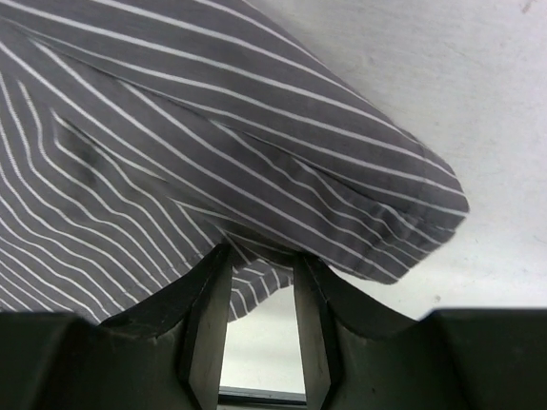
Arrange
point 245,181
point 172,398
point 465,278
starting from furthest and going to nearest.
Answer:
point 465,278 > point 245,181 > point 172,398

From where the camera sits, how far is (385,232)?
5.77 inches

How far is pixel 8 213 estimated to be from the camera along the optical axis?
5.62 inches

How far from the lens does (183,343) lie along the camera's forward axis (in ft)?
0.212

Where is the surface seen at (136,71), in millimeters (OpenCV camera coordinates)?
(-43, -42, 115)

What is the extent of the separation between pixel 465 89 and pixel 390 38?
0.110ft

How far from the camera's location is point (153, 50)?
11.1 centimetres

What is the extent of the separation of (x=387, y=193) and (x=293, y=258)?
46 mm

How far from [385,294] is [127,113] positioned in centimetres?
14.0

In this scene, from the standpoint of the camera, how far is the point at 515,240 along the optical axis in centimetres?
16.8

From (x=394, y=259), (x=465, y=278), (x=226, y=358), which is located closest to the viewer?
(x=394, y=259)

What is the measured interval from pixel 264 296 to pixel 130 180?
0.081 metres

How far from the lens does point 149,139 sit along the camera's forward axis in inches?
4.94

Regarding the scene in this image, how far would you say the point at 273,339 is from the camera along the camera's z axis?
0.199 metres

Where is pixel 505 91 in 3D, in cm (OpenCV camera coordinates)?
(8.0, -3.9, 13.1)

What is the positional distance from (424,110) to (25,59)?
0.439 feet

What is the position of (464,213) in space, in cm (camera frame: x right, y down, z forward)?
(7.6, 0.3, 15.0)

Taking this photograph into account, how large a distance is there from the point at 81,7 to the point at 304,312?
0.367 feet

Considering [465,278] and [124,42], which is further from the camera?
[465,278]

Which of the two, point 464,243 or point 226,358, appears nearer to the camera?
point 464,243

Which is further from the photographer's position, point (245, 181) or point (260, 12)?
point (245, 181)

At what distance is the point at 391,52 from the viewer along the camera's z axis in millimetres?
122

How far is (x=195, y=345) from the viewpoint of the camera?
74 mm
